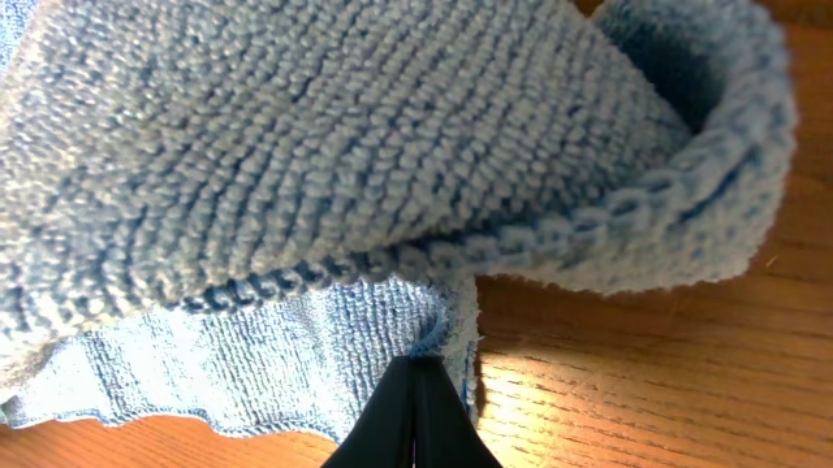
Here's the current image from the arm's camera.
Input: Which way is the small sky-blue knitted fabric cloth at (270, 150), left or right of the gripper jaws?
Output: left
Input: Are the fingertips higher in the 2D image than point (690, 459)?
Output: yes
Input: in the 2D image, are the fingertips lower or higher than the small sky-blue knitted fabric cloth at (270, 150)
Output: lower
